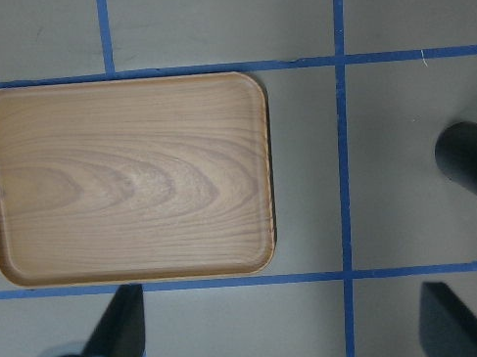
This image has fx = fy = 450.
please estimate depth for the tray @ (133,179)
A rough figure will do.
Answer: 499 millimeters.
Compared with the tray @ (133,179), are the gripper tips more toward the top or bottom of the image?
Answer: Bottom.
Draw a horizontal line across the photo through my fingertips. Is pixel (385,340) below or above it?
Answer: Below.
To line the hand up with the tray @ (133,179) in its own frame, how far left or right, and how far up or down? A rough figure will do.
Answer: Left: 134 millimeters and down: 31 millimeters.
